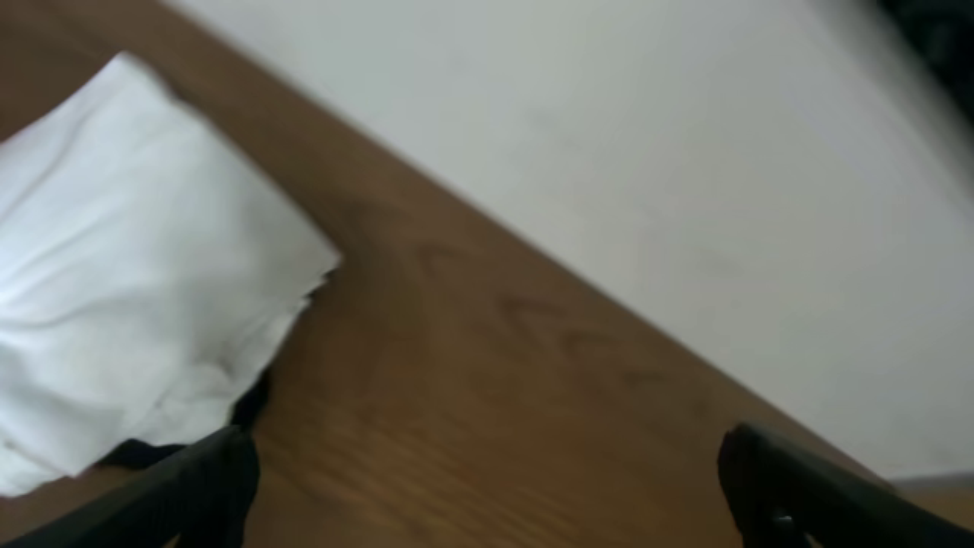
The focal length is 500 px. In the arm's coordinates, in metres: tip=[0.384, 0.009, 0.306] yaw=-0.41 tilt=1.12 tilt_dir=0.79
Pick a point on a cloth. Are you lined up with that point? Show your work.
Cloth: pixel (168, 259)
Going straight down, the gripper lands at: (195, 529)
Error right in the picture ≈ -0.066 m
Error up in the picture ≈ 0.140 m
Picture right, in the arm's axes = (cos(yaw), sin(yaw)) = (cos(-0.41), sin(-0.41)) = (0.917, -0.399)
Picture up, in the arm's axes = (-sin(yaw), cos(yaw)) = (0.399, 0.917)
Move = error right * picture right + error up * picture up = -0.066 * (0.917, -0.399) + 0.140 * (0.399, 0.917) = (-0.005, 0.155) m
Goal = tip + move = (0.384, 0.009) + (-0.005, 0.155) = (0.379, 0.164) m
Length of the move = sqrt((-0.005)^2 + 0.155^2) = 0.155 m
Lined up (within 0.02 m)? 0.155 >= 0.02, so no
